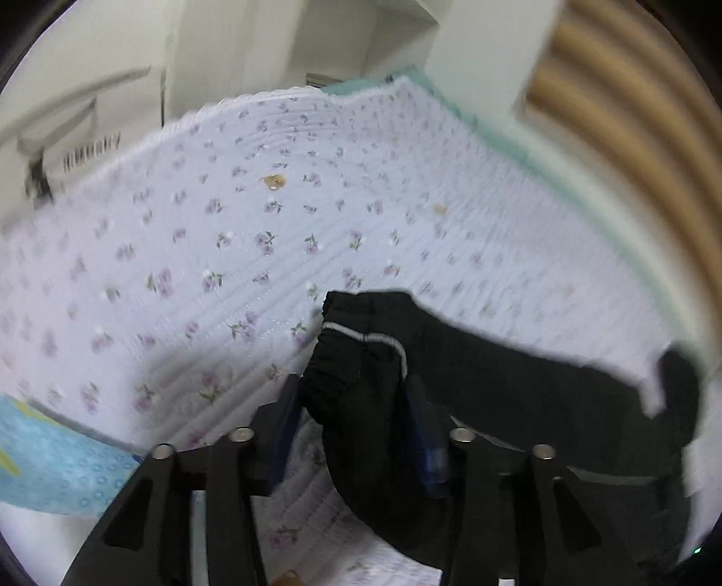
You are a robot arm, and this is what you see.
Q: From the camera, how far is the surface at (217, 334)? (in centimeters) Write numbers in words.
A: seventeen centimetres
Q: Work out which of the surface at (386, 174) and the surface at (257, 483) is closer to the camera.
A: the surface at (257, 483)
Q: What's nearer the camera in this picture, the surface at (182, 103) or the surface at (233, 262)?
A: the surface at (233, 262)
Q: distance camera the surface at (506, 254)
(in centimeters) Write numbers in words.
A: thirty-six centimetres
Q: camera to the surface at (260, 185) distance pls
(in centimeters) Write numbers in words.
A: twenty-seven centimetres
